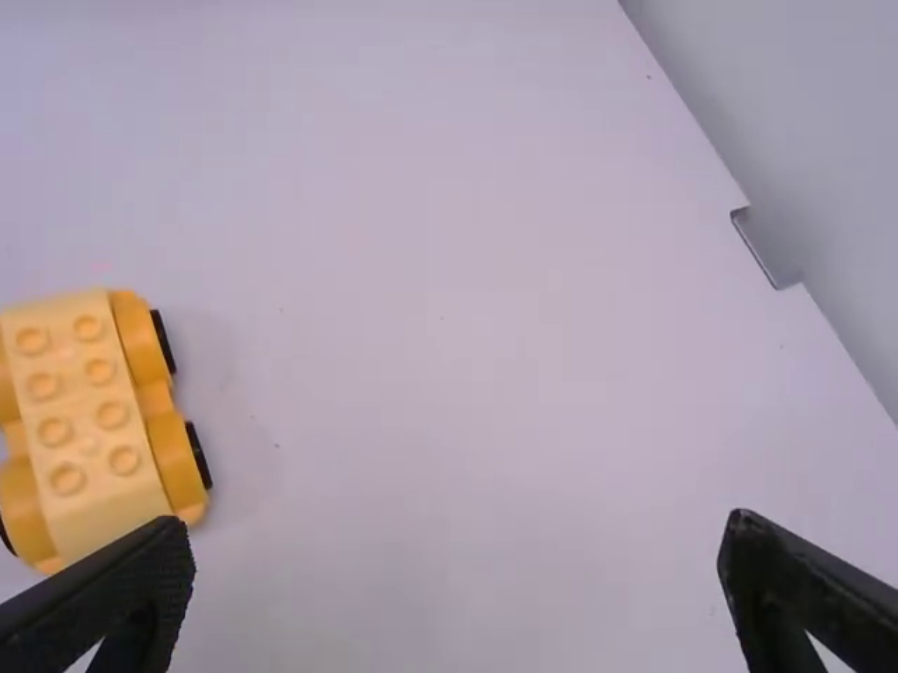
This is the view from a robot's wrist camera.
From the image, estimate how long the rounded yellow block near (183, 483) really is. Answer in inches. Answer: 1.6 in
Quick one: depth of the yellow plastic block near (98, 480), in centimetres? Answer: 16.9 cm
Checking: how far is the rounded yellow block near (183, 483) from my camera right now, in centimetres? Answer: 18.4 cm
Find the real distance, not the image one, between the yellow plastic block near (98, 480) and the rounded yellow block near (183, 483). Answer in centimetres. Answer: 2.5 cm
